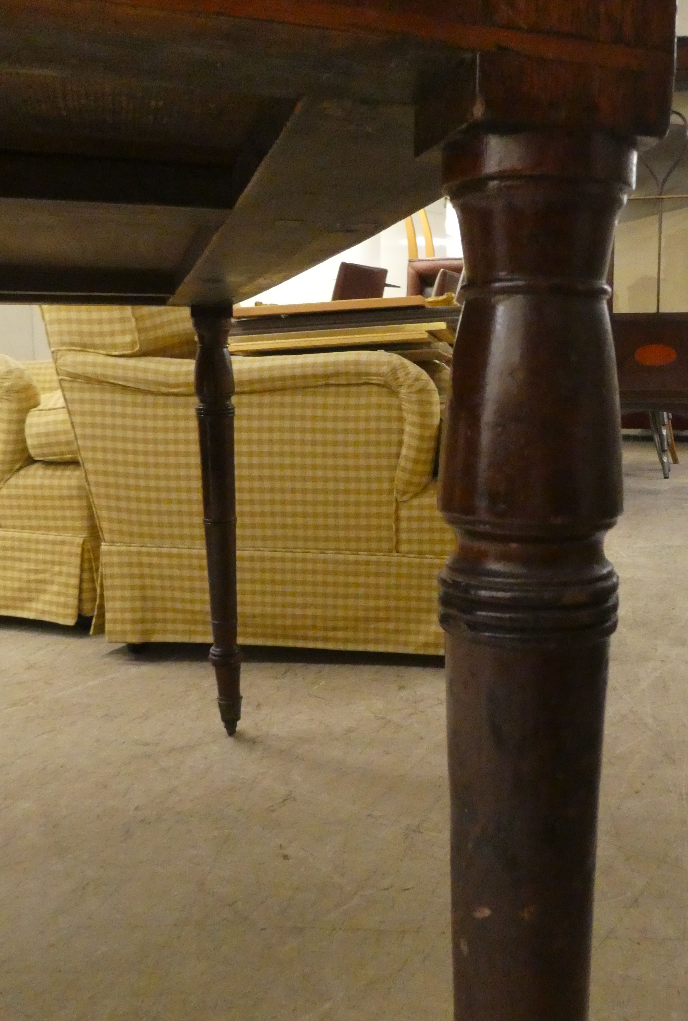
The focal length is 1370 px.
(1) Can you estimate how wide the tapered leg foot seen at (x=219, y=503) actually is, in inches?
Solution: approximately 1.9 in
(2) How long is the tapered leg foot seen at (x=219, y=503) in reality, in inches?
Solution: approximately 26.1 in
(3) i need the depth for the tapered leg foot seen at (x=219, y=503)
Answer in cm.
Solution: approximately 213.7 cm
